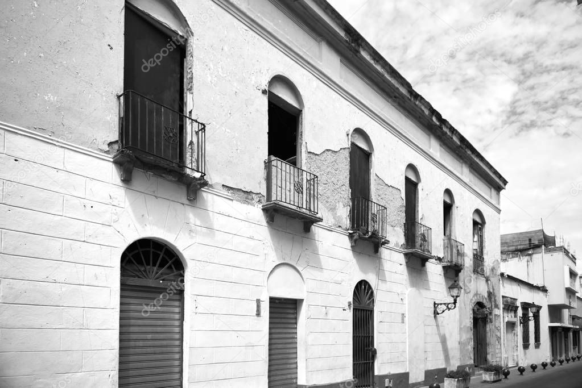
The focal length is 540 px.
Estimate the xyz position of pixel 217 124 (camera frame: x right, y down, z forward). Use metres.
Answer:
(-1.25, -1.20, 9.22)

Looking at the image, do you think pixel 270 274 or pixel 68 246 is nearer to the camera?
pixel 68 246

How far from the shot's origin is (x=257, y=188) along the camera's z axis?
10.0 m

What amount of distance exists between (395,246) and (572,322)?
37477 millimetres

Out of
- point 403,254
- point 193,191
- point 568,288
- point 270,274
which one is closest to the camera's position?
point 193,191

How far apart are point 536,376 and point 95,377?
63.7 feet

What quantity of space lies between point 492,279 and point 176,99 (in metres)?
18.3

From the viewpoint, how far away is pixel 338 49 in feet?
42.9

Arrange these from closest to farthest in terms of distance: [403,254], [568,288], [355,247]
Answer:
[355,247] → [403,254] → [568,288]

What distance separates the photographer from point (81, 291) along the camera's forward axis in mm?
6766

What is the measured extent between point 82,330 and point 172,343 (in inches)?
68.6

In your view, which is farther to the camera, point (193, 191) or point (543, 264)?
point (543, 264)

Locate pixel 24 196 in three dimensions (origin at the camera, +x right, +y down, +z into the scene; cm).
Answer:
(-311, 3, 630)

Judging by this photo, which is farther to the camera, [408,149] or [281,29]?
[408,149]

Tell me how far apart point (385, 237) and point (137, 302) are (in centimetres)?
783

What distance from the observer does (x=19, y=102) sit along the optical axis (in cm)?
636

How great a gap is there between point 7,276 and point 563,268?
39.5m

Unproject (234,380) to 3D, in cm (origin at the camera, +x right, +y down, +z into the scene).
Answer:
(-94, 312, 902)

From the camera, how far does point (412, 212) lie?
1669cm

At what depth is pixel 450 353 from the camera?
18.1 m

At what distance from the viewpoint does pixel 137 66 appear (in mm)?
8156

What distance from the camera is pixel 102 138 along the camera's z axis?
23.9 ft

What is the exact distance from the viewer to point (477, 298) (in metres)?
20.8
